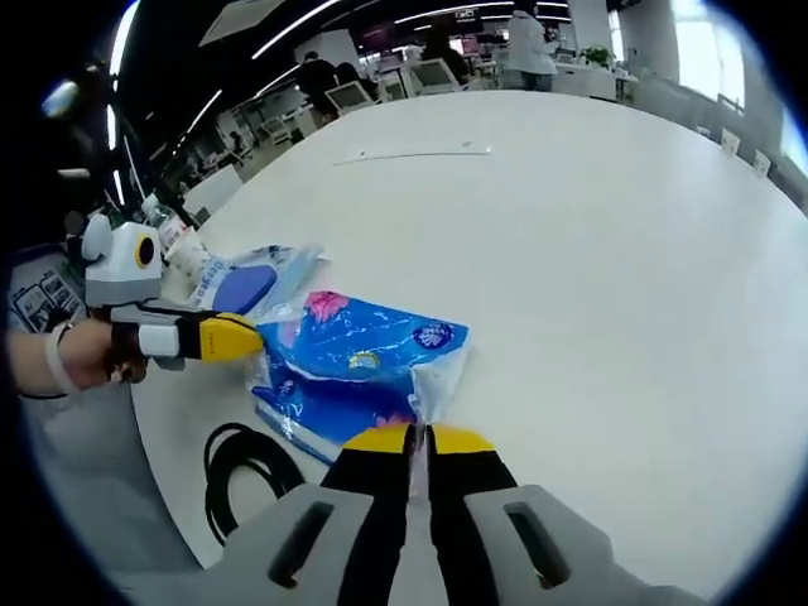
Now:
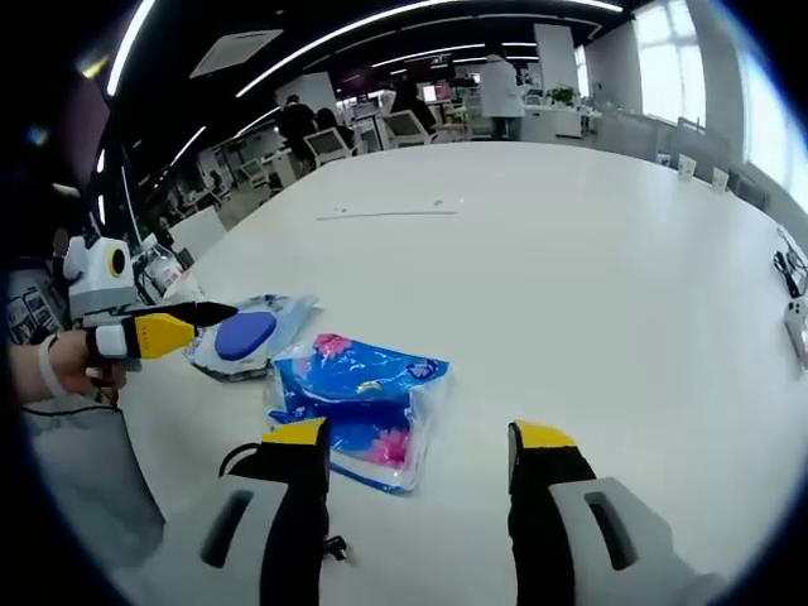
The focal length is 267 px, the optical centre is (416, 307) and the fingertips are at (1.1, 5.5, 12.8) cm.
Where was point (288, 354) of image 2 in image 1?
[273, 316]
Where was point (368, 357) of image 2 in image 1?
[366, 319]
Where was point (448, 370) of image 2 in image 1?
[467, 338]
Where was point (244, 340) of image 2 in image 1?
[240, 298]
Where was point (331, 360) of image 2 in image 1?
[323, 323]
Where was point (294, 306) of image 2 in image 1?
[296, 258]
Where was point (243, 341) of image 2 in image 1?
[239, 300]
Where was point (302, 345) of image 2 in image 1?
[289, 305]
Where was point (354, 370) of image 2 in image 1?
[350, 335]
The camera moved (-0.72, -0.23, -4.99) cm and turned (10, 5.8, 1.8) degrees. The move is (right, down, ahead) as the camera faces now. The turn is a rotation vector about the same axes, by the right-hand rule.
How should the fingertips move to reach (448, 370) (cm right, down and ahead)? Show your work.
Match in image 1: (467, 338)
Lens distortion: too large to triangulate
Estimated depth ≈ 19.3 cm
Right of the camera ≈ 2.4 cm
Down from the camera ≈ 4.7 cm
Offset = (right, down, depth) − fingertips = (2.4, 4.7, 19.3) − (1.1, 5.5, 12.8) = (1.3, -0.8, 6.5) cm
Between the fingers? no
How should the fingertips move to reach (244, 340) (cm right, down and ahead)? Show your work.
Match in image 1: (240, 298)
Lens distortion: noticeable, but triangulation still works here
With the camera's turn undone = (240, 298) rotated by (-10, -5.8, -1.8) degrees = (196, 353)
Shift in x = 196 − 244 = -48 px
Pixels from centre = 196 − 416 = -220 px
Depth = (focal length × move right − pixels from centre × move ahead) / shift = (267 × (-0.72) − (-220) × (-4.99)) / (-48) = (-192.24 − 1097.8) / (-48) = -1290.04 / (-48) = 26.9 cm
Right of the camera ≈ -20.7 cm
Down from the camera ≈ 3.9 cm
Offset = (right, down, depth) − fingertips = (-20.7, 3.9, 26.9) − (1.1, 5.5, 12.8) = (-21.8, -1.6, 14.1) cm
Between the fingers? no
